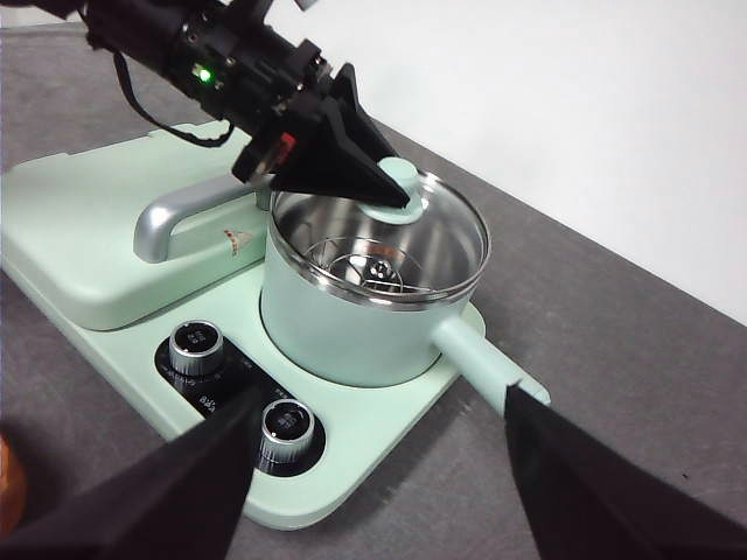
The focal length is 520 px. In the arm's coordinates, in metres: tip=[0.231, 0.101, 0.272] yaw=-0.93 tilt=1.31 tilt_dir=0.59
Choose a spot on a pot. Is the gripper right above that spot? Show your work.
Pot: at (348, 308)
Where the gripper would land: below the picture
Error right in the picture ≈ 0.000 m
Error up in the picture ≈ 0.169 m
Picture right, in the arm's axes = (cos(yaw), sin(yaw)) = (cos(-0.93), sin(-0.93)) = (0.598, -0.802)
Picture up, in the arm's axes = (-sin(yaw), cos(yaw)) = (0.802, 0.598)
Move = error right * picture right + error up * picture up = 0.000 * (0.598, -0.802) + 0.169 * (0.802, 0.598) = (0.136, 0.101) m
Target = tip + move = (0.231, 0.101) + (0.136, 0.101) = (0.367, 0.202) m
Length of the move = sqrt(0.136^2 + 0.101^2) = 0.169 m
Lined up (within 0.02 m)? 0.169 >= 0.02, so no
